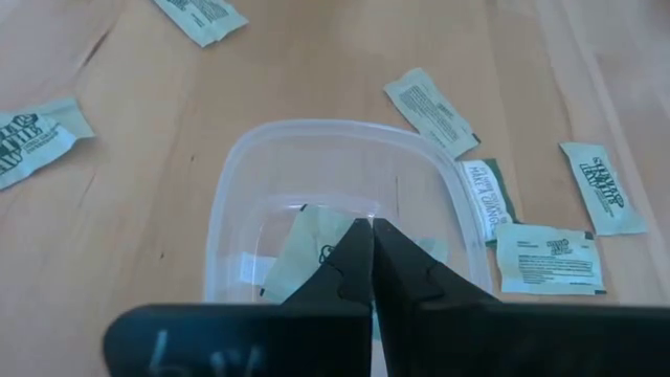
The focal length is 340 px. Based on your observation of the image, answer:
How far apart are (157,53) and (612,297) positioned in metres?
0.274

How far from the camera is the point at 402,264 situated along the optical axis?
7.4cm

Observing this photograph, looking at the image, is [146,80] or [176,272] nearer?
[176,272]

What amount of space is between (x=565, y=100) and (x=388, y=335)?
23.7 cm

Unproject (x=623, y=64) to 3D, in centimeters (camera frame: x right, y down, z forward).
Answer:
(23.3, -9.9, 26.9)

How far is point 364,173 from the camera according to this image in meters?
0.176

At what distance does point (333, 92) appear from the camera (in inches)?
7.63

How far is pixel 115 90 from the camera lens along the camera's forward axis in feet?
0.543

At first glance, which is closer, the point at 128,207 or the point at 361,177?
the point at 128,207

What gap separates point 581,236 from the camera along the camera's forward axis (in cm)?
18.4

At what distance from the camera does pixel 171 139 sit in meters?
0.161

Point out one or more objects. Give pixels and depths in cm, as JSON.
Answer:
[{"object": "cup", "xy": [304, 165], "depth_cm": 17.0}, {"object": "pale sachet", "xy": [304, 251], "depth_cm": 14.7}]

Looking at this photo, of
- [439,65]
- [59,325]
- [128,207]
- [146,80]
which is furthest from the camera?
[439,65]

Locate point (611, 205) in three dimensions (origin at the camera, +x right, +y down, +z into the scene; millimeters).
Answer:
(168, 11, 201)

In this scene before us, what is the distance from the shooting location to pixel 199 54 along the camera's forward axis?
0.185 meters

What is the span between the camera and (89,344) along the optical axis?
0.121 meters

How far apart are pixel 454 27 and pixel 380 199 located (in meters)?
0.156

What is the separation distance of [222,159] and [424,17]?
0.179 m
